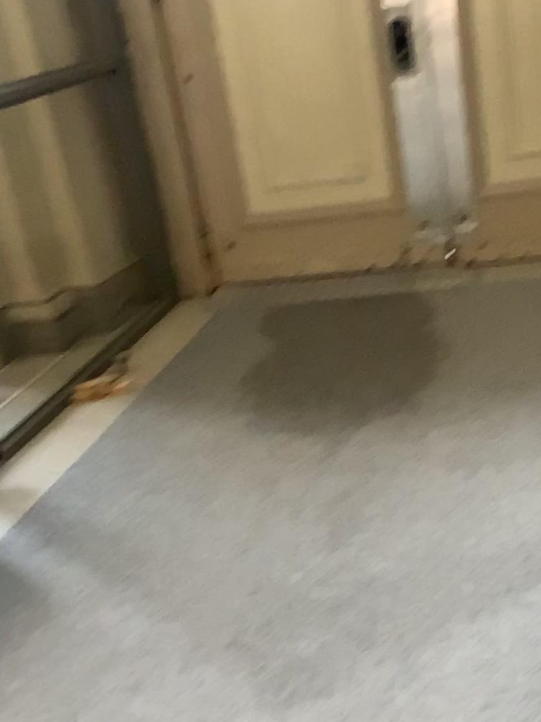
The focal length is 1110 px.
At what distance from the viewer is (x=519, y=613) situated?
2422 mm

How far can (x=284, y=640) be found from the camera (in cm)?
249

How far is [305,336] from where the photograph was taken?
15.1 ft

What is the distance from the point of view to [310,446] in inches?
138

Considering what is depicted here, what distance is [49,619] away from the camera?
2770 millimetres

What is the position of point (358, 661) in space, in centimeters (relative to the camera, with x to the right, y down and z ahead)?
(19, 65, 236)

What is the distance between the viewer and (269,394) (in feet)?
13.2

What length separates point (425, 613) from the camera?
2.49 meters

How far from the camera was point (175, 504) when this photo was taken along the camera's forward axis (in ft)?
10.8

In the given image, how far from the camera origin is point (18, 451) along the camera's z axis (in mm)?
3908
